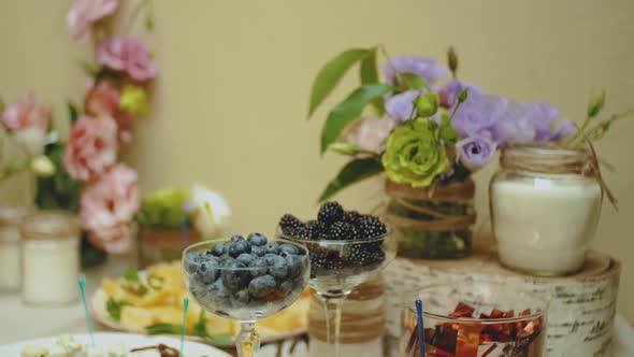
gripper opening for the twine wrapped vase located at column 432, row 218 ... 8 centimetres
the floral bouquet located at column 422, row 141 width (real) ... 22 centimetres
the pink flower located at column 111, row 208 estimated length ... 10 centimetres
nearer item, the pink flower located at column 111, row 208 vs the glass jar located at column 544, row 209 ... the glass jar
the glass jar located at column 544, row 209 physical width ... 9 centimetres
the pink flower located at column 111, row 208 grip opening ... 6 centimetres
